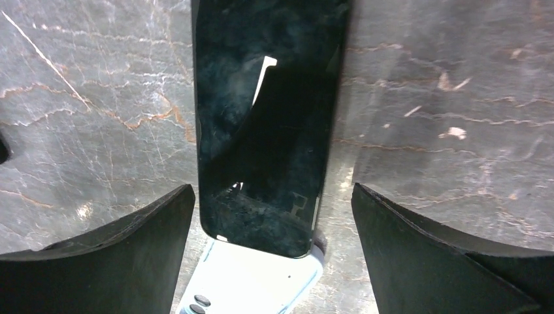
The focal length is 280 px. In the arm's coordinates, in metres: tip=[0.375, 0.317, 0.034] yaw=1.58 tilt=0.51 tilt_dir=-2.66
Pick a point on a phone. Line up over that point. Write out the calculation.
Phone: at (268, 131)
Where the gripper would land: (273, 187)
Error right in the image ~ -0.003 m
Error up in the image ~ 0.031 m
Image right, in the arm's axes = (cos(yaw), sin(yaw)) = (cos(1.58), sin(1.58)) = (-0.009, 1.000)
Image up, in the arm's axes = (-sin(yaw), cos(yaw)) = (-1.000, -0.009)
Move = error right * image right + error up * image up = -0.003 * (-0.009, 1.000) + 0.031 * (-1.000, -0.009) = (-0.031, -0.003) m
New position = tip + move = (0.375, 0.317) + (-0.031, -0.003) = (0.344, 0.314) m
Length of the move = sqrt((-0.031)**2 + (-0.003)**2) = 0.031 m
Lined up before moving (within 0.02 m)? 0.031 >= 0.02, so no
